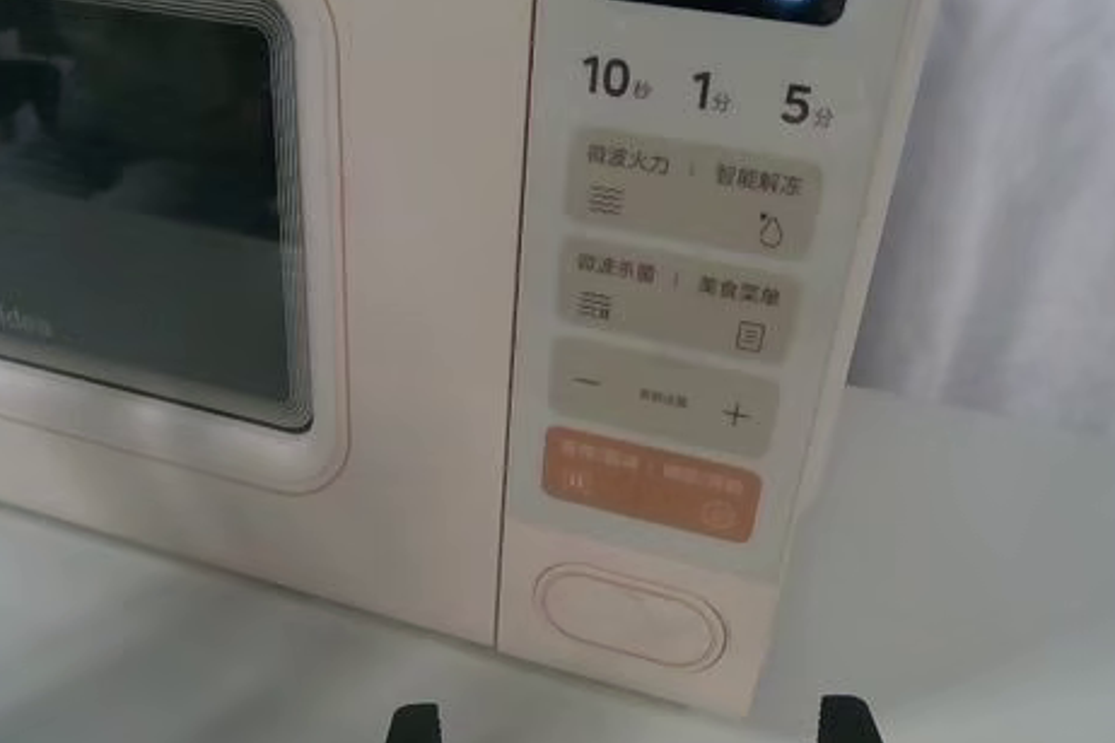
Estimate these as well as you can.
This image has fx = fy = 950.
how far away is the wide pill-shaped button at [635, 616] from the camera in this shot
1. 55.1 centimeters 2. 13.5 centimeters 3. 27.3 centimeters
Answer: 3
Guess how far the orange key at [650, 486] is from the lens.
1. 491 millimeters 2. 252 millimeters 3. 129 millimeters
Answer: 2
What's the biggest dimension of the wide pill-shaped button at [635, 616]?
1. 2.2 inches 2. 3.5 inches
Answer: 1
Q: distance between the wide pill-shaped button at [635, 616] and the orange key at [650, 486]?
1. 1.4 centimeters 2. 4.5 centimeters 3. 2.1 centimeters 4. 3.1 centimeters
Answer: 2
